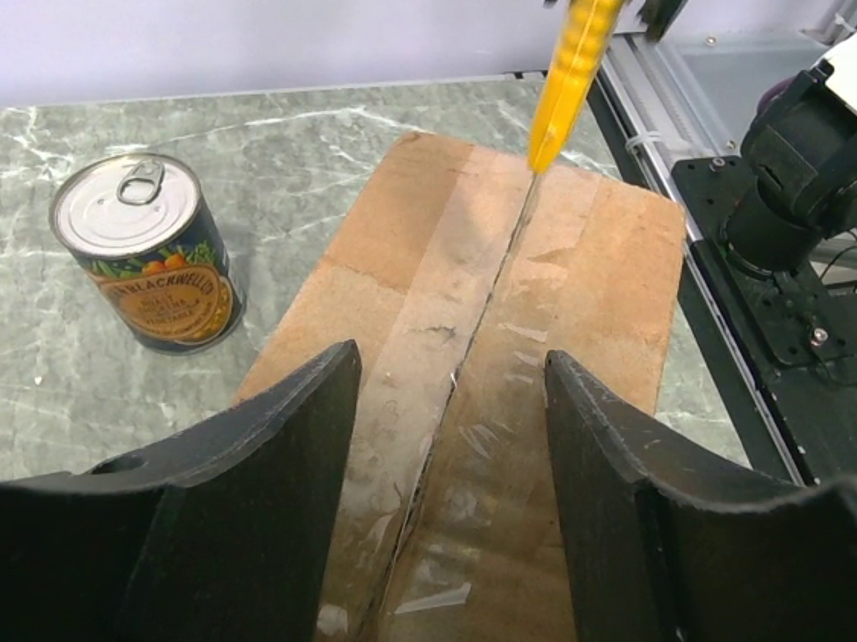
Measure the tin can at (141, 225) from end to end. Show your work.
Real span ~ 12.3 cm
Edge pixels: (92, 164), (226, 332)
Apparent span = sqrt((226 - 92)**2 + (332 - 164)**2) = 215 px
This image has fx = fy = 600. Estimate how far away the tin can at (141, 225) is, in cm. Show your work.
Distance = focal length * real span / apparent span = 600 * 12.3 / 215 = 34.3 cm
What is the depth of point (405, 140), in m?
0.206
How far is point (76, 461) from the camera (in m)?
0.341
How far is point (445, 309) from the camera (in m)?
0.165
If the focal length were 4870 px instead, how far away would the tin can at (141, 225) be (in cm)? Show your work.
Distance = focal length * real span / apparent span = 4870 * 12.3 / 215 = 278.6 cm
